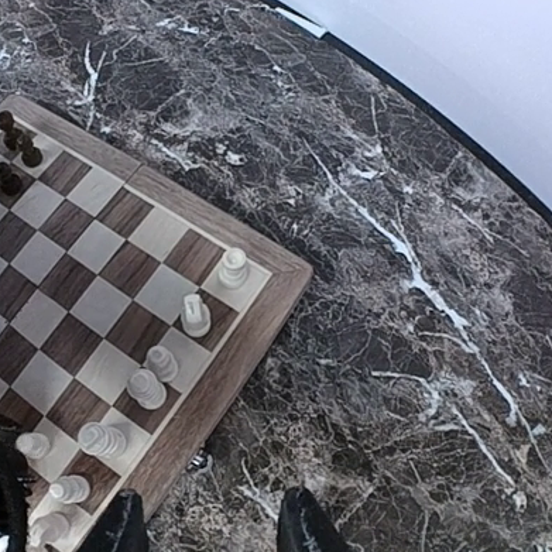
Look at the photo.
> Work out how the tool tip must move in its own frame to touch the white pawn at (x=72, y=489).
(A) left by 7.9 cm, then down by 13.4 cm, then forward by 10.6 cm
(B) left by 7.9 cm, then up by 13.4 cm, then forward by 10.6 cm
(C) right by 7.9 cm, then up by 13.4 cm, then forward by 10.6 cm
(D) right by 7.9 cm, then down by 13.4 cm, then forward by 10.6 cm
A
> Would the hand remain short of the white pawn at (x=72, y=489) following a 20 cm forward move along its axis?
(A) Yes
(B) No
B
